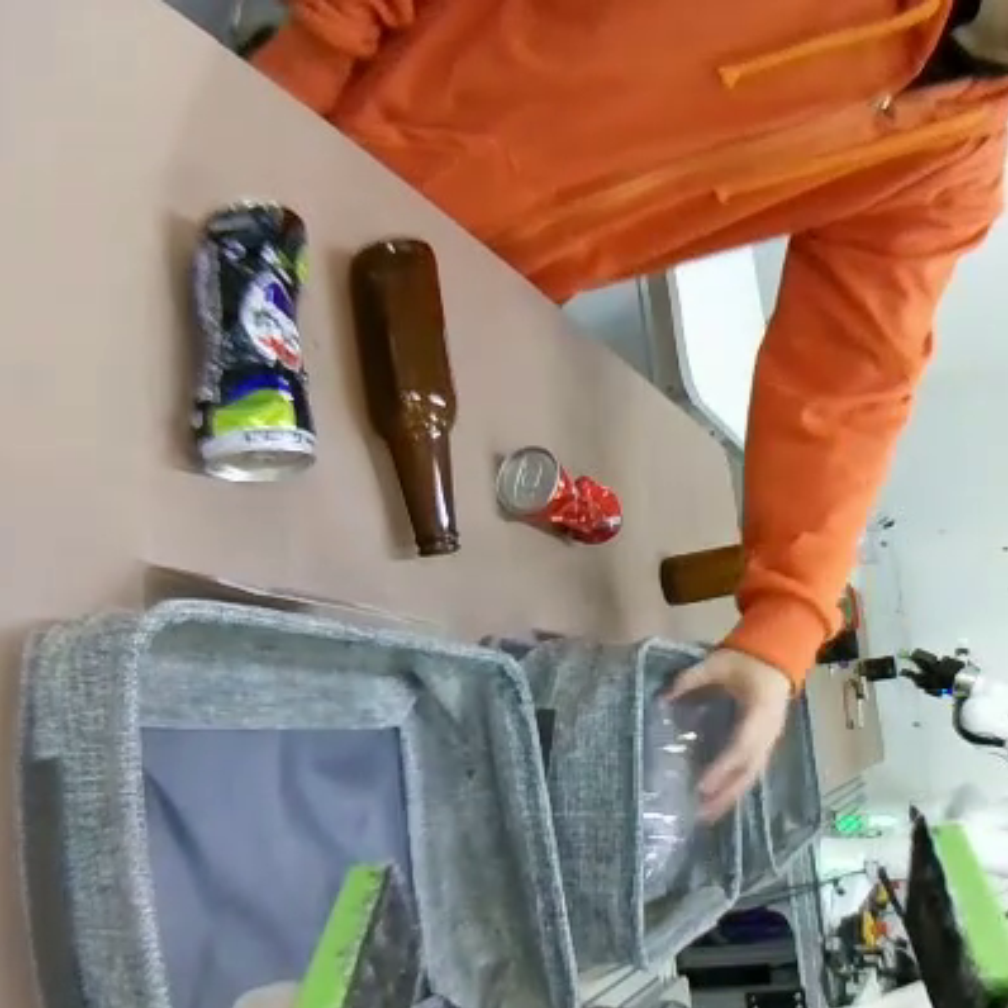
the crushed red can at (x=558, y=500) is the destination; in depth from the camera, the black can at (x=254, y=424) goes farther
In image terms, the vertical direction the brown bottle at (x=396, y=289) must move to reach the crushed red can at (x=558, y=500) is down.
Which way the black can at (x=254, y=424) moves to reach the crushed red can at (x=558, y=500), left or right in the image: right.
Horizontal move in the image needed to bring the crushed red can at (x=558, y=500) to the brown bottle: left.
